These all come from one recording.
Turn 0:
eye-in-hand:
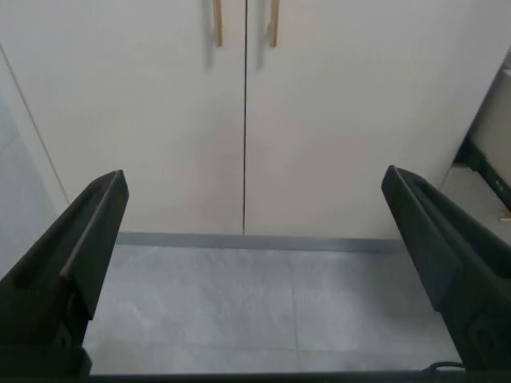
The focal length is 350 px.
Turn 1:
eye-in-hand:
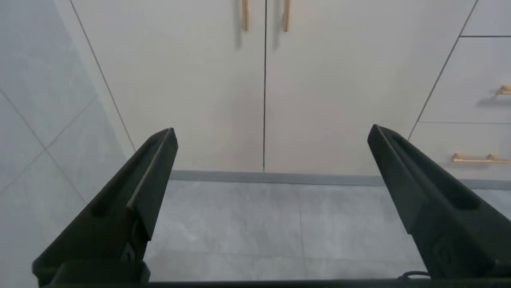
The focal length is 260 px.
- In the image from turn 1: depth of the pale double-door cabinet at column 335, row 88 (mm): 642
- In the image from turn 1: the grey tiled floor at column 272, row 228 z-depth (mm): 860
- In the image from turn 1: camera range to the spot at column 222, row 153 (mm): 819
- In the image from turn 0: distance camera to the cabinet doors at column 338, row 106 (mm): 623
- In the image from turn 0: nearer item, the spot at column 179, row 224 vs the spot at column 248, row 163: spot at column 248, row 163
